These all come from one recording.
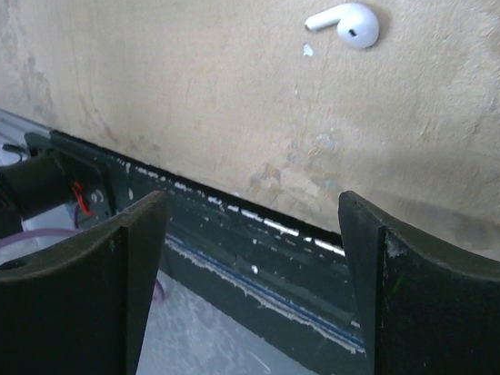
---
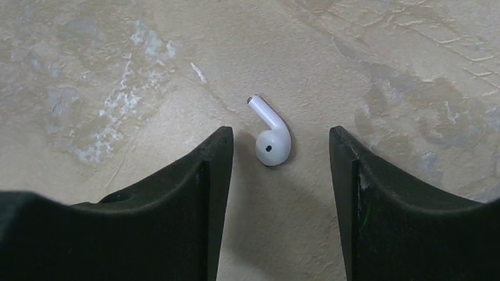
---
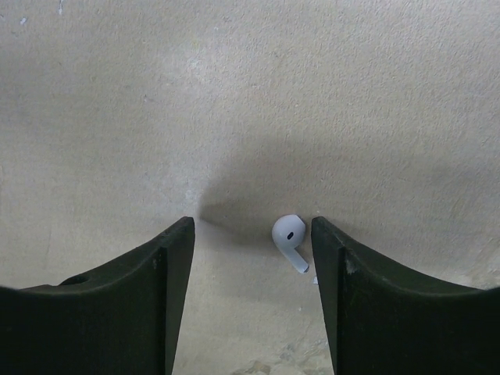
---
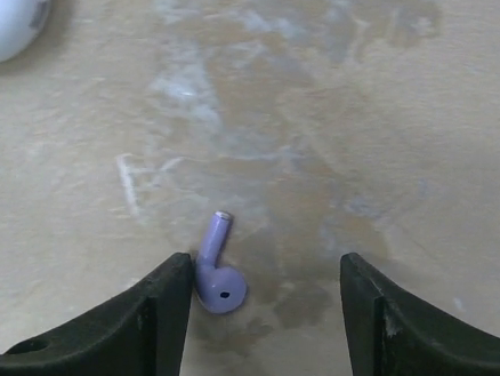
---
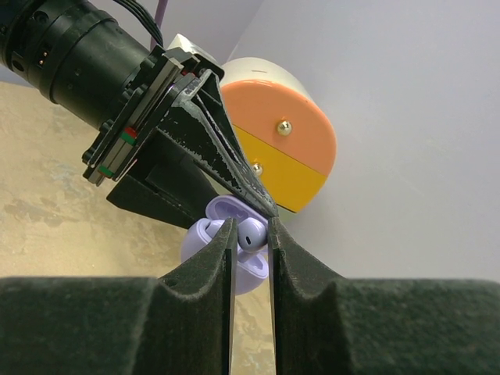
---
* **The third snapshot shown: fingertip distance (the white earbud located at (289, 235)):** 0.019 metres
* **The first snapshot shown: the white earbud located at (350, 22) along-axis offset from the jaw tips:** 0.047 metres
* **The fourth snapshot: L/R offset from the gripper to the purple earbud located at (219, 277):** 0.016 metres to the left
